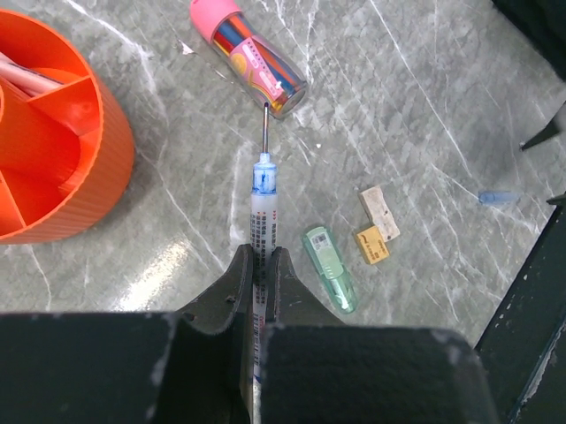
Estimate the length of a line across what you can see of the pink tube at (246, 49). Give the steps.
True size ~ 3.8 cm
Edge pixels: (230, 65), (261, 36)
Apparent size = sqrt((261 - 230)**2 + (65 - 36)**2) = 42 px
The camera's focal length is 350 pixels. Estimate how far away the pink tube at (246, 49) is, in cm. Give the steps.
Depth = focal length * true size / apparent size = 350 * 3.8 / 42 = 31.7 cm
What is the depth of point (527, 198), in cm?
38.7
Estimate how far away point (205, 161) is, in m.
0.327
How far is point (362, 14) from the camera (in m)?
0.379
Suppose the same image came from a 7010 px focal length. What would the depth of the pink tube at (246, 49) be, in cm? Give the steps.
Depth = focal length * true size / apparent size = 7010 * 3.8 / 42 = 634.2 cm
